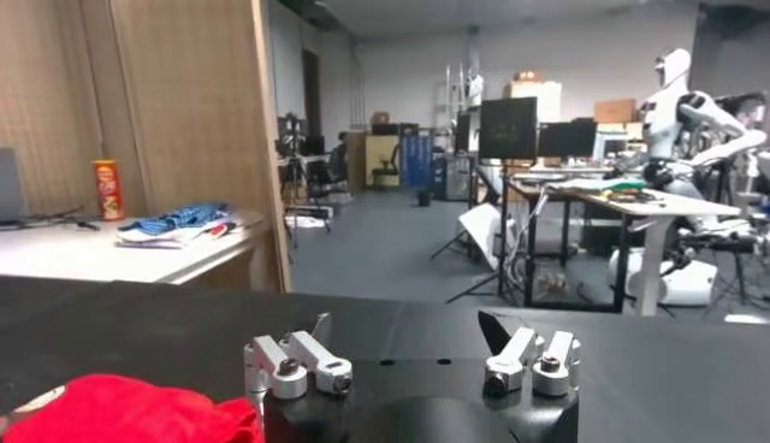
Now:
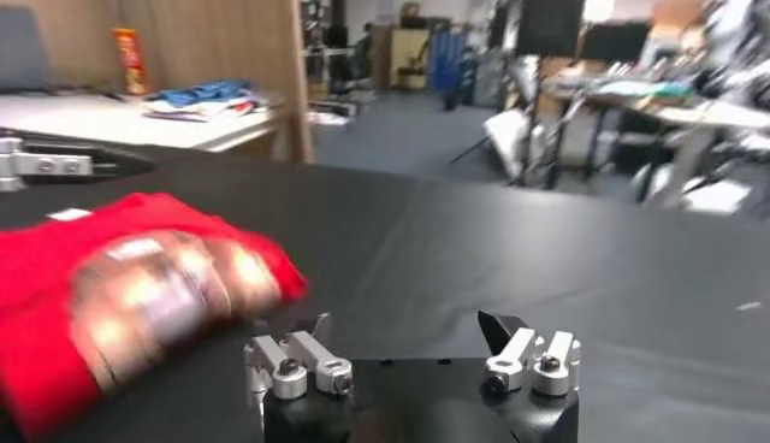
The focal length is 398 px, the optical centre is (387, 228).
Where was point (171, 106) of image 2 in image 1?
[145, 234]
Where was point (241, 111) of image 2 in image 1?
[216, 234]
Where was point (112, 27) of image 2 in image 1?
[92, 159]
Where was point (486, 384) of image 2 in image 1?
on the gripper
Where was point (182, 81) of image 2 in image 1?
[161, 201]
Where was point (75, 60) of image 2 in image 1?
[53, 190]
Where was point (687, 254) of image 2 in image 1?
[683, 371]
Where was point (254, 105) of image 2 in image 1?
[230, 226]
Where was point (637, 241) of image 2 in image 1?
[629, 358]
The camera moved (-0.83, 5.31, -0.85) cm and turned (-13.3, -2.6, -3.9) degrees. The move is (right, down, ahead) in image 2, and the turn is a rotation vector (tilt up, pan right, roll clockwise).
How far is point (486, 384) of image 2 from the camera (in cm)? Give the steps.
In image 1: it moves with the camera, so can't triangulate
Estimated depth ≈ 15.1 cm
